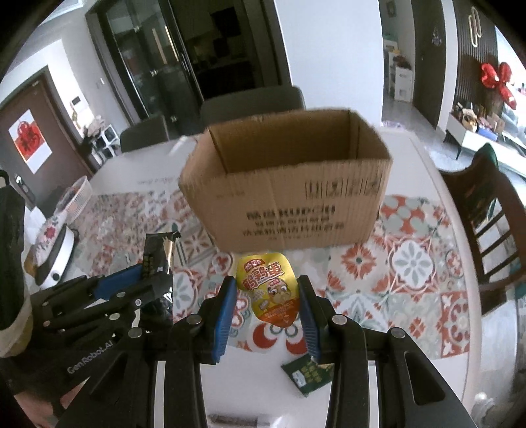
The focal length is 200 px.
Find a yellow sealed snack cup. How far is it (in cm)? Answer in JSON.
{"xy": [268, 280], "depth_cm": 10.7}
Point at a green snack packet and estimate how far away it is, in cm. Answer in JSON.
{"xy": [306, 375], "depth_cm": 18.3}
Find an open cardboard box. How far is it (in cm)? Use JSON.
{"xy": [289, 204], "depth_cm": 22.0}
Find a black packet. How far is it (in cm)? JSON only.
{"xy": [158, 250], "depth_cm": 14.5}
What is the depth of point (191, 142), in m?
0.634
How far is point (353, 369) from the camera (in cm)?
4.7
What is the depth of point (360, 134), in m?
0.243
